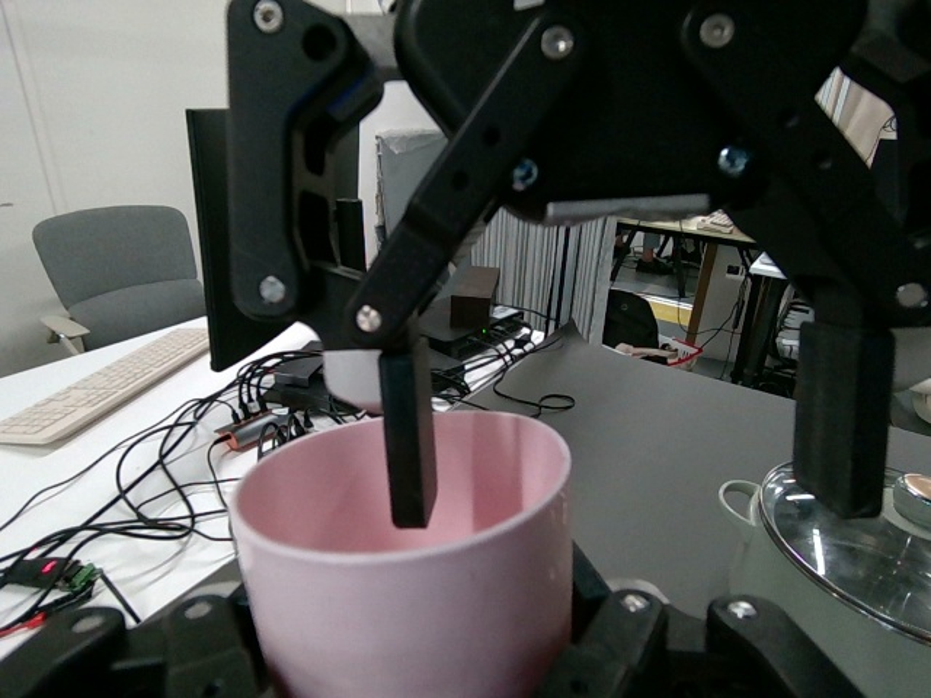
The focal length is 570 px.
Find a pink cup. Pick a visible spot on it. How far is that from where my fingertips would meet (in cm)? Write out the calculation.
Where the fingertips would meet: at (435, 567), depth ≈ 16.4 cm
Pink cup: at (412, 582), depth ≈ 8.7 cm
Forward = object depth - fingertip depth = 8.7 - 16.4 = -7.7 cm
Right of the fingertips ≈ 0.1 cm
Down from the fingertips ≈ -2.7 cm
Distance = √(forward² + right² + down²) = √((-7.7)² + 0.1² + (-2.7)²) = 8.2 cm
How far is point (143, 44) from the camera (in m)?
2.028
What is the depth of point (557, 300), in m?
1.221
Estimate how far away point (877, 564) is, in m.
0.455
